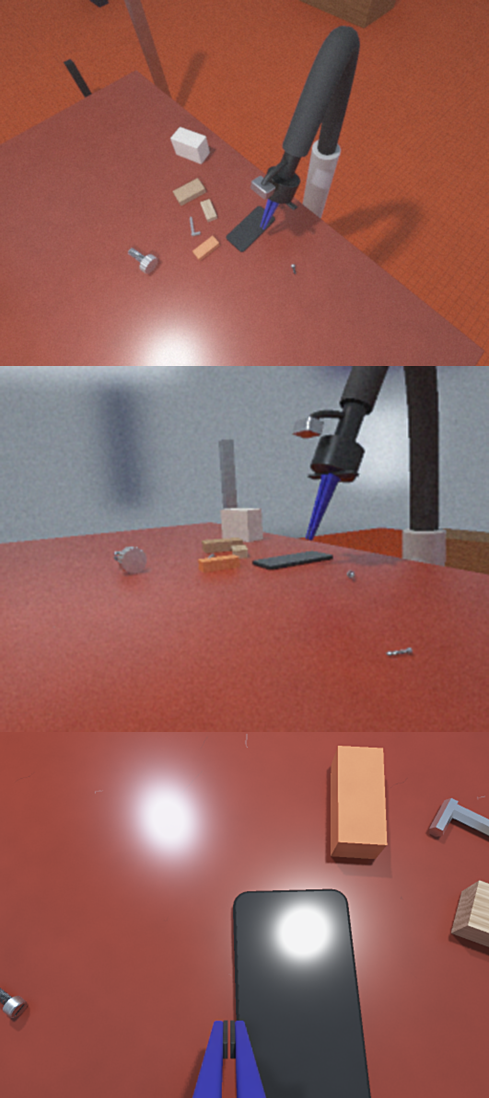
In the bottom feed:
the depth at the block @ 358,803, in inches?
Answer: Close to 9in.
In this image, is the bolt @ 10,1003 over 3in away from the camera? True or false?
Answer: true
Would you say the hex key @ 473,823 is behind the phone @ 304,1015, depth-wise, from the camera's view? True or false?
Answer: true
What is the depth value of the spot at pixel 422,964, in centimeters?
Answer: It's 23cm away.
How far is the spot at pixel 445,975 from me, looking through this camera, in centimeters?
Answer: Roughly 22cm from the viewpoint.
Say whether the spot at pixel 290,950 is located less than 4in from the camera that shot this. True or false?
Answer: false
